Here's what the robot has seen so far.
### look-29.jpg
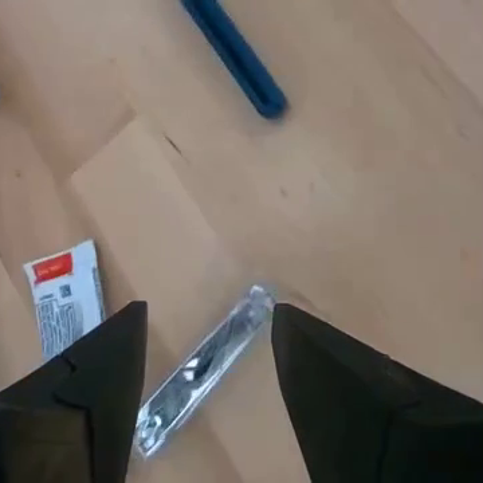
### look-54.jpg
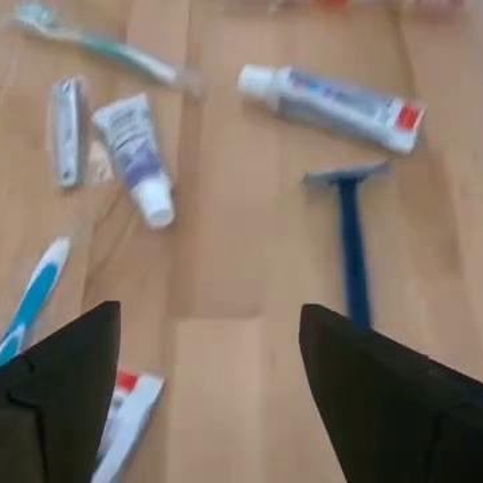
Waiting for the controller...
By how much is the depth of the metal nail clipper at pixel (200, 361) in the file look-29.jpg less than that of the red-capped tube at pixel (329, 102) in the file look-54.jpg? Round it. 7 cm
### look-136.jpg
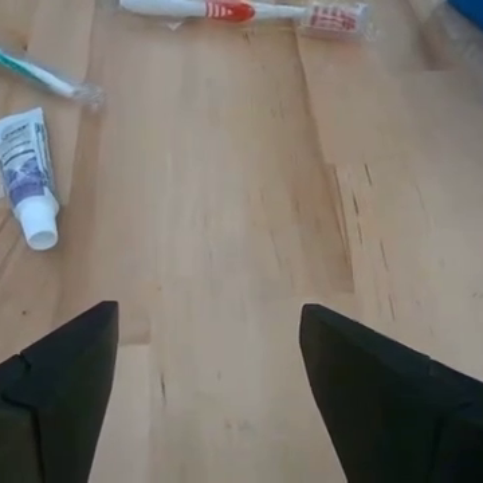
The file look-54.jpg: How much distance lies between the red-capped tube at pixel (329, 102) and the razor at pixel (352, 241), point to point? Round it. 8 cm
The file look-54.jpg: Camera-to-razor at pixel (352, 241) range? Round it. 21 cm
